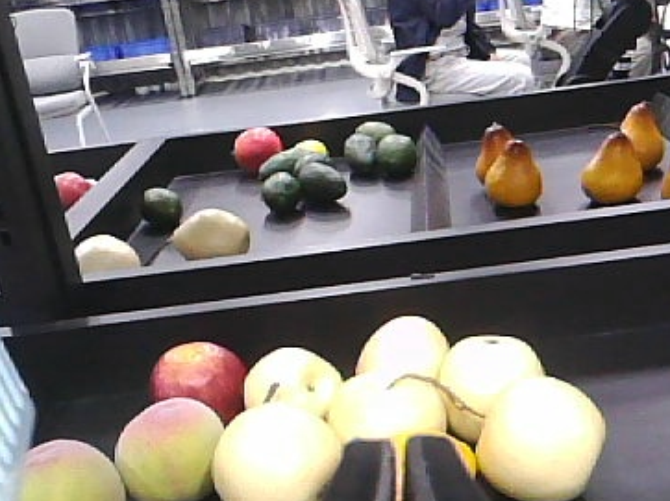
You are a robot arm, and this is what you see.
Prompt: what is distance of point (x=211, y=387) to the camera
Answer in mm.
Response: Somewhere near 716 millimetres.

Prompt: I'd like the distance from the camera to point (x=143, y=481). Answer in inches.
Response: That's 24.9 inches.

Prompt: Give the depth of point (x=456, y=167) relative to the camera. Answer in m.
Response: 1.436 metres from the camera.

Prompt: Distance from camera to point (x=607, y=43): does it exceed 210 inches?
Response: no

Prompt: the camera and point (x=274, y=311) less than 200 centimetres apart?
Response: yes

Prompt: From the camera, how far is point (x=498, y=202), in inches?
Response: Estimated at 46.9 inches.

